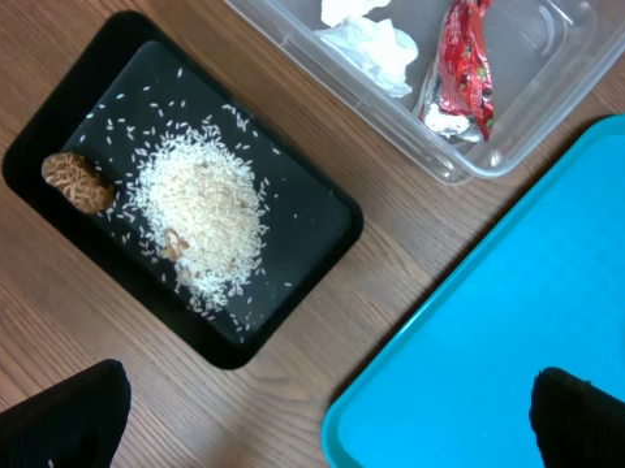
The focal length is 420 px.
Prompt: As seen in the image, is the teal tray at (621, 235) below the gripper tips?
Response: No.

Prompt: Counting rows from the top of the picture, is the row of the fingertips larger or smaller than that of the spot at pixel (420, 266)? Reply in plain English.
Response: The row number is larger for the fingertips.

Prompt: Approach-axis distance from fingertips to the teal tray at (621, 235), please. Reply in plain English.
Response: 26.4 centimeters forward.

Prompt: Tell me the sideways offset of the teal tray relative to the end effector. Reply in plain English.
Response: Close to 25.6 centimeters to the right.

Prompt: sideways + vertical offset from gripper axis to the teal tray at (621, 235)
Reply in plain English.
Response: Move the gripper 25.6 centimeters to the right and 9.1 centimeters down.

